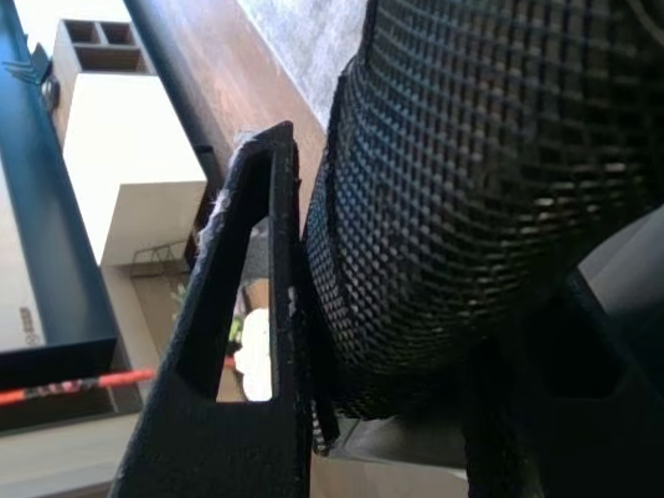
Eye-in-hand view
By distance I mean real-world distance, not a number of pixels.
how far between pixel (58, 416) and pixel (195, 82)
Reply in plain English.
From pixel (58, 416) to pixel (195, 82) it is 132cm.
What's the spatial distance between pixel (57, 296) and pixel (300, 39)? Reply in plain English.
distance from pixel (57, 296) to pixel (300, 39) is roughly 121cm
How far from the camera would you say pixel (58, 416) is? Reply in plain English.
The scene depth at pixel (58, 416) is 247cm.
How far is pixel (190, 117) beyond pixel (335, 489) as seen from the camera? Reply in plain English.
Depth-wise, pixel (190, 117) exceeds pixel (335, 489) by 76cm.
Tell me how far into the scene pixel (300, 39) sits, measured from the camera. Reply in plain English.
Measured from the camera, pixel (300, 39) is 236cm away.
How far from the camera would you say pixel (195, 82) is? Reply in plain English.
The camera's distance to pixel (195, 82) comes out to 304cm.
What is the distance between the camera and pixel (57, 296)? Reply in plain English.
Pixel (57, 296) has a depth from the camera of 273cm.
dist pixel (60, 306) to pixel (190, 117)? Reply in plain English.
Taking depth into account, pixel (60, 306) and pixel (190, 117) are 89cm apart.
